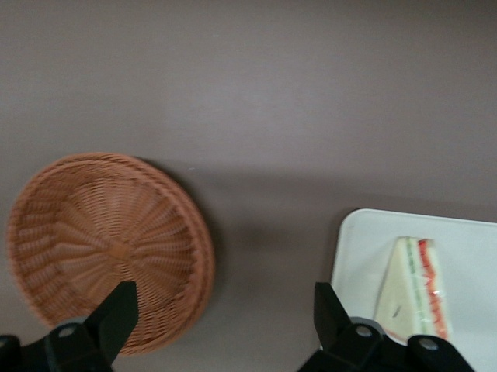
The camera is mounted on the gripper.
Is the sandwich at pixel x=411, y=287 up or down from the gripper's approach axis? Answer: down
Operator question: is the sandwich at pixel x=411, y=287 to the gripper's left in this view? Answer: Nope.
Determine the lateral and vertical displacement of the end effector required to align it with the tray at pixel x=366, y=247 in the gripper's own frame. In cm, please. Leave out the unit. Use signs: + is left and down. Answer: [-18.0, 7.5]
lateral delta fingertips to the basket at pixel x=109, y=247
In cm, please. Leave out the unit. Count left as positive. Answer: 19.9
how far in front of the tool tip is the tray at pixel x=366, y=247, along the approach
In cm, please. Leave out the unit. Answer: 26.1
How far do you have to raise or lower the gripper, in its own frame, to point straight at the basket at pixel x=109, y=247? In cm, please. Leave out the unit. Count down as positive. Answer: 8.1
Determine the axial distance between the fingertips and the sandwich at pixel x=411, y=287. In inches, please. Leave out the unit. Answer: 8.2
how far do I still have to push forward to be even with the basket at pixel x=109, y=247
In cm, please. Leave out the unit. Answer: 27.9
